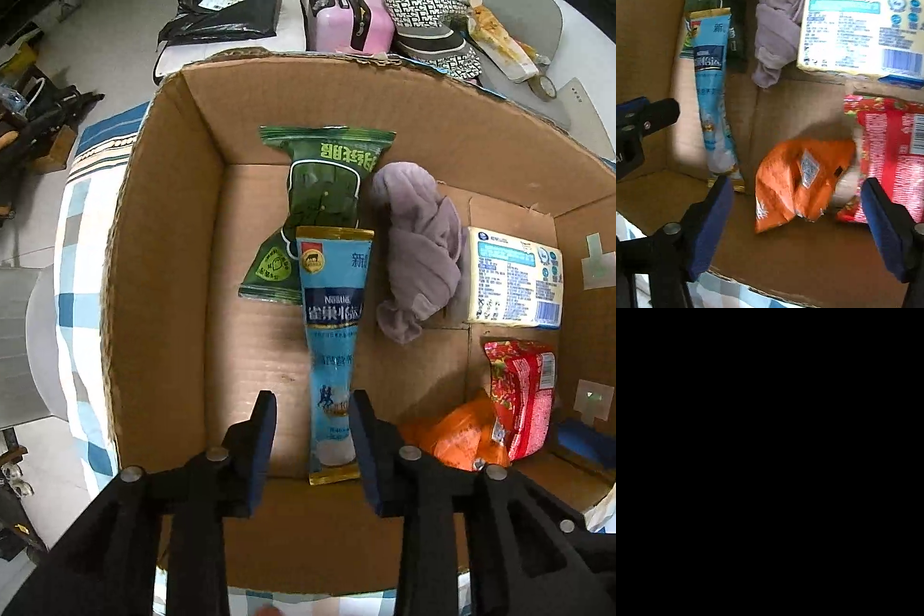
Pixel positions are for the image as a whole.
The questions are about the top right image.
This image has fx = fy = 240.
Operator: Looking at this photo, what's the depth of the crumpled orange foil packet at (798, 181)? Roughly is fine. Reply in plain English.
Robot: The depth of the crumpled orange foil packet at (798, 181) is 16 centimetres.
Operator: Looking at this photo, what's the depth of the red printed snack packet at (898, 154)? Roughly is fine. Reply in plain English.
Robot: The depth of the red printed snack packet at (898, 154) is 16 centimetres.
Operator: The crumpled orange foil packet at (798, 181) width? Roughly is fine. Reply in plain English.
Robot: For the crumpled orange foil packet at (798, 181), the width is 6 centimetres.
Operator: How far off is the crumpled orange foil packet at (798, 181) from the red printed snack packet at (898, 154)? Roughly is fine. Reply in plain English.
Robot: The Euclidean distance from the red printed snack packet at (898, 154) to the crumpled orange foil packet at (798, 181) measures 7 centimetres.
